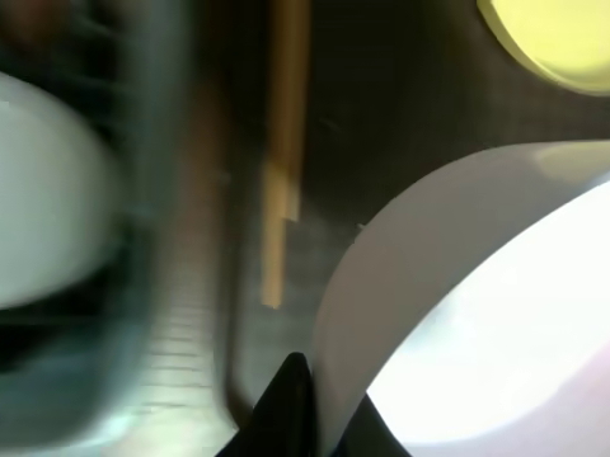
**farther from camera: the rack near column 150, row 191 or the white plate near column 543, row 292?
a) the rack
b) the white plate**
a

**Could you tell me how far apart the point at column 555, row 351 and the white plate near column 543, row 292 really are?
a) 2.4 cm
b) 7.4 cm
c) 1.4 cm
d) 4.2 cm**
a

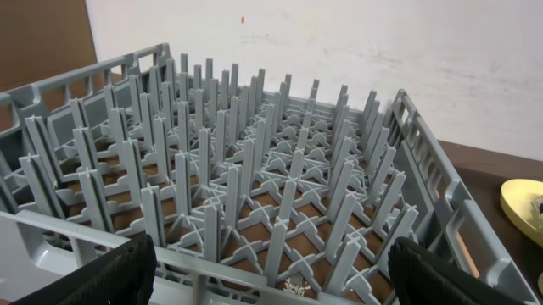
**farther from camera: the point at column 170, row 288 or the point at column 322, row 51?
a) the point at column 170, row 288
b) the point at column 322, row 51**
b

**Could you tell me how far apart the point at column 237, row 241 and the point at column 434, row 248 really are?
a) 10.3 cm
b) 19.8 cm
c) 38.1 cm**
b

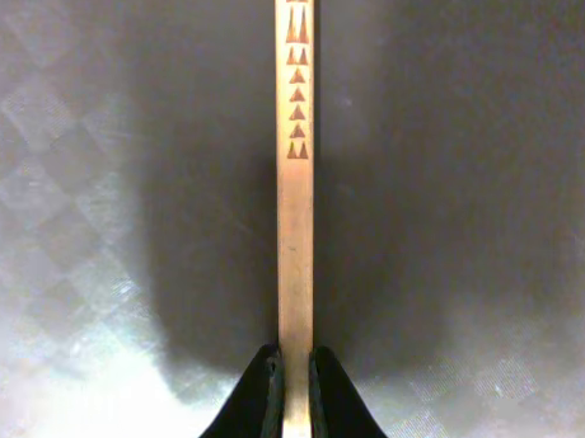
**Could you tell me how far apart the wooden chopstick near column 294, row 221 and the point at column 18, row 56 really are?
a) 3.6 cm
b) 6.7 cm**
b

